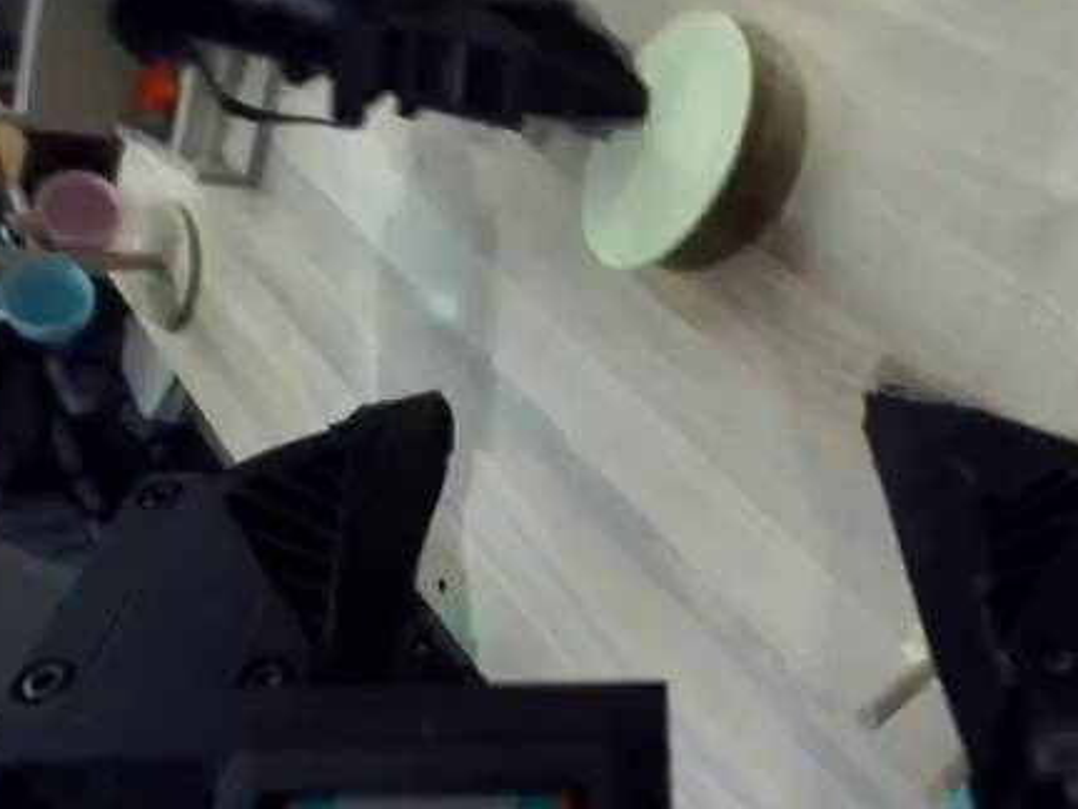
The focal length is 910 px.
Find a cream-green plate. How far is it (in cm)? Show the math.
Location: (660, 163)
Edges: (609, 262), (733, 20)
Size in the image = √((733 - 609)² + (262 - 20)²) = 272 px
True size ≈ 11.6 cm
Depth = focal length × true size / size in the image = 910 × 11.6 / 272 = 38.8 cm
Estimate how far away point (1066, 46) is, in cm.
30.7
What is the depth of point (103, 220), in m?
0.72
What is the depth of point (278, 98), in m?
0.63
